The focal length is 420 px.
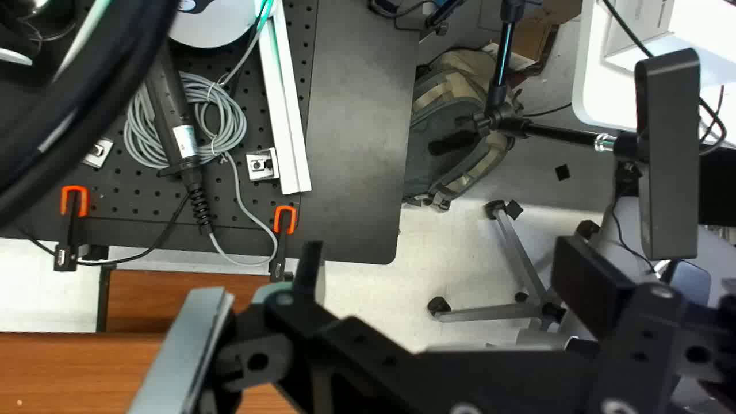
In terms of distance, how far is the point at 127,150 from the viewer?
1.692 ft

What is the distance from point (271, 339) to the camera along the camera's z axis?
98mm

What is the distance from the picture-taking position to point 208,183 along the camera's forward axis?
54.4 centimetres

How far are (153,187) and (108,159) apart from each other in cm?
5.9

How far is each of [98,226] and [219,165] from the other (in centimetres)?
16.0

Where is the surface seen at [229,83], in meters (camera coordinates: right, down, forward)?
(-0.179, -0.159, 0.536)

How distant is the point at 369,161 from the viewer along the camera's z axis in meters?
0.59

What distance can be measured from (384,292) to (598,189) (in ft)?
2.93

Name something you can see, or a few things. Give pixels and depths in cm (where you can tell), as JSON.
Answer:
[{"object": "coiled grey cable", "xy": [233, 123]}, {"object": "metal rail", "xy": [283, 104], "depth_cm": 53.8}, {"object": "black handle", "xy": [171, 106], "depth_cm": 49.0}]

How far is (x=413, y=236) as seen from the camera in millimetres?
1428

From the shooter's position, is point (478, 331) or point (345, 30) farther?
point (478, 331)

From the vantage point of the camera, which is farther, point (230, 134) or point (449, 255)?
point (449, 255)

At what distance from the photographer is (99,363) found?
0.52 meters

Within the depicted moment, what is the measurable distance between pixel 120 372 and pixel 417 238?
1.02m

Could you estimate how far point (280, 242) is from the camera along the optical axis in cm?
55.6

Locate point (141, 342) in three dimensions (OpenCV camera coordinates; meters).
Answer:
(-0.287, 0.168, 0.531)

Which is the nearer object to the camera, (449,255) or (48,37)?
(48,37)

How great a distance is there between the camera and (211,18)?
0.52 m
